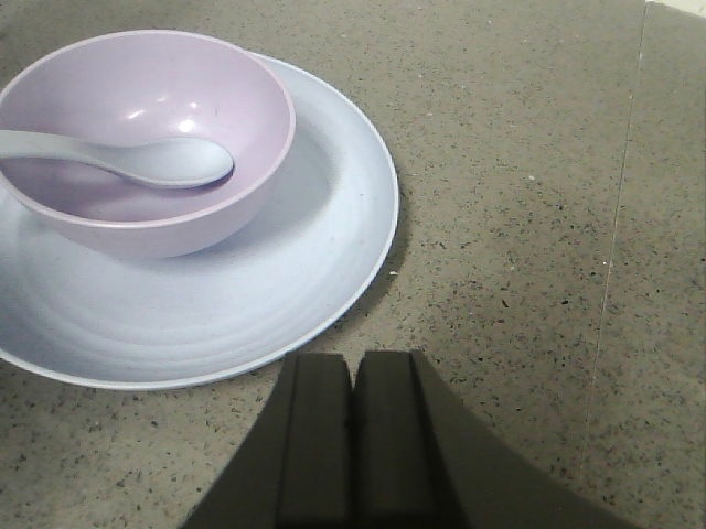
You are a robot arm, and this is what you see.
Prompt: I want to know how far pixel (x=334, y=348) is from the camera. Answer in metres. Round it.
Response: Roughly 0.25 m.

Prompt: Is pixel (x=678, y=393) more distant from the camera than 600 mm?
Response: Nope.

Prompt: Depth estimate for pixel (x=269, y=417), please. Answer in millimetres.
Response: Roughly 88 mm.

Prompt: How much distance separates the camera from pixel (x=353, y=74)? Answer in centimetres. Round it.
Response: Roughly 39 cm.

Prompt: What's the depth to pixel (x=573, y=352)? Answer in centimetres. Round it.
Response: Roughly 27 cm.

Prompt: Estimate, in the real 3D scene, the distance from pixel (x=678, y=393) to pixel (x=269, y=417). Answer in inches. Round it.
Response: Roughly 10 in.

